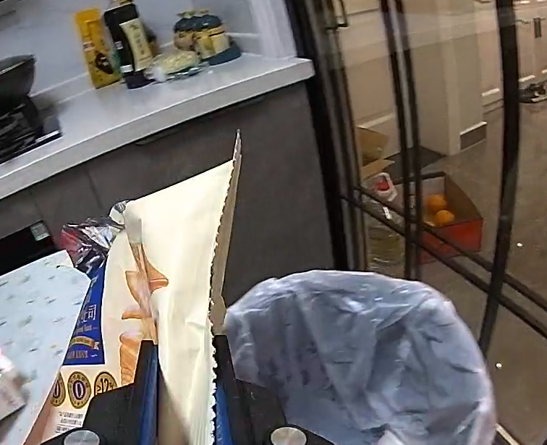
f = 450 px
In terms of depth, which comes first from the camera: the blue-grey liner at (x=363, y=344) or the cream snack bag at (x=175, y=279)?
the cream snack bag
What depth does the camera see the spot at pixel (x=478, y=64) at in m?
about 0.604m
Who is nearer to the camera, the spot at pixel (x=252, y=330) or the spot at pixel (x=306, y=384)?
the spot at pixel (x=252, y=330)
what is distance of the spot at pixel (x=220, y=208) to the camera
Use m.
about 0.125m
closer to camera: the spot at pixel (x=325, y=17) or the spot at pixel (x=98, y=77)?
the spot at pixel (x=325, y=17)
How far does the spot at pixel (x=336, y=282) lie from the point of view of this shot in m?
about 0.392m
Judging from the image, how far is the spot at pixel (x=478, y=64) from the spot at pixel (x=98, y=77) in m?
about 1.033m
